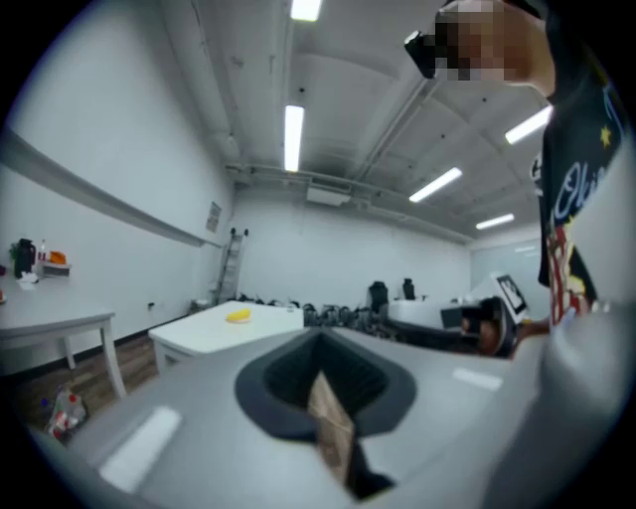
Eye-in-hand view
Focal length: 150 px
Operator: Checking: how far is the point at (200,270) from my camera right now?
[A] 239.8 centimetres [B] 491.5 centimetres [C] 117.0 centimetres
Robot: A
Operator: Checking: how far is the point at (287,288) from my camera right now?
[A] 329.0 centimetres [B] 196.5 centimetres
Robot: A
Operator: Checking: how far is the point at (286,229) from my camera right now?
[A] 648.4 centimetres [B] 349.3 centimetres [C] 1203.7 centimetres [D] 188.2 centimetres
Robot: B
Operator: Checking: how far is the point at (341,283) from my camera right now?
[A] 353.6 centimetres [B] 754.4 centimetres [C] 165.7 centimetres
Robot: A
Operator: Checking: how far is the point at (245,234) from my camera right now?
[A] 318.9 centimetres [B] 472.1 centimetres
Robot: A
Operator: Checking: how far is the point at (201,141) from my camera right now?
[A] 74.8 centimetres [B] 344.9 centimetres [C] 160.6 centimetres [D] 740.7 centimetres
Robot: C
